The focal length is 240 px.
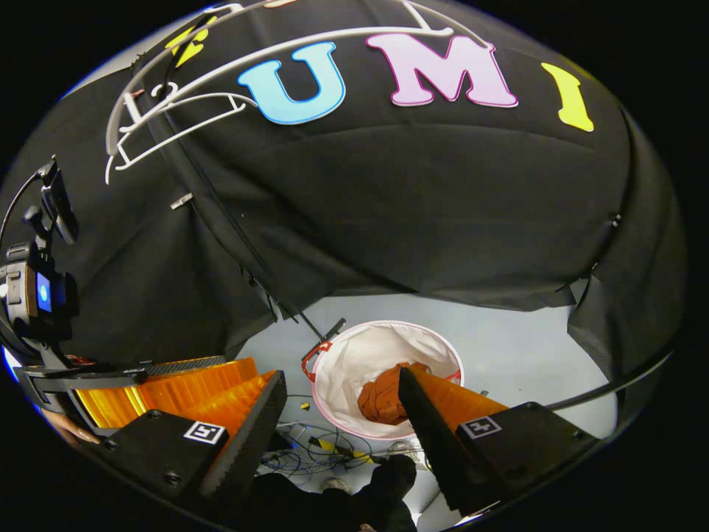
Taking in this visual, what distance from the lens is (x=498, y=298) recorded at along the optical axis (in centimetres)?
91.5

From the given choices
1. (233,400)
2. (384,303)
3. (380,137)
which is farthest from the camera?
(384,303)

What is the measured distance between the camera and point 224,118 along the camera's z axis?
1.750ft

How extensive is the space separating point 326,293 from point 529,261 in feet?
3.263

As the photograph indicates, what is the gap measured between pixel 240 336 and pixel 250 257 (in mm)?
558

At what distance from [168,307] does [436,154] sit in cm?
122.6

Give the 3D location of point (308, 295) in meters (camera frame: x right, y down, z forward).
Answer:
(-0.237, 0.175, 1.193)

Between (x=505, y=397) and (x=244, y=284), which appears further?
(x=244, y=284)

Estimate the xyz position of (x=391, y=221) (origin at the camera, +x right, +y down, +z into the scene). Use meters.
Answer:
(0.126, -0.169, 0.769)

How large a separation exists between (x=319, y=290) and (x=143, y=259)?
34.71 inches

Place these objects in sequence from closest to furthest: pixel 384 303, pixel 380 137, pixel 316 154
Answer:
pixel 380 137 → pixel 316 154 → pixel 384 303

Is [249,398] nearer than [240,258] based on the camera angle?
Yes

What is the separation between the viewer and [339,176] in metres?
0.669

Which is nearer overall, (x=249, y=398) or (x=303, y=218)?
(x=249, y=398)

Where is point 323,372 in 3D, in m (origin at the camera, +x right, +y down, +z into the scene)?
(-0.079, 0.328, 0.575)

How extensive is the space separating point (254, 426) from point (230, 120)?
33.48 inches

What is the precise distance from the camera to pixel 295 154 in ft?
2.064

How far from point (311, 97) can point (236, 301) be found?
41.49 inches

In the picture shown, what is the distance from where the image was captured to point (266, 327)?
1.237 metres

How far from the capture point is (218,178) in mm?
719

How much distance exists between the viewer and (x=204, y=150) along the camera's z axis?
64.2 centimetres

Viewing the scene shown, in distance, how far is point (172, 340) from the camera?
851mm

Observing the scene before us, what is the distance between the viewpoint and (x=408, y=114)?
466 mm
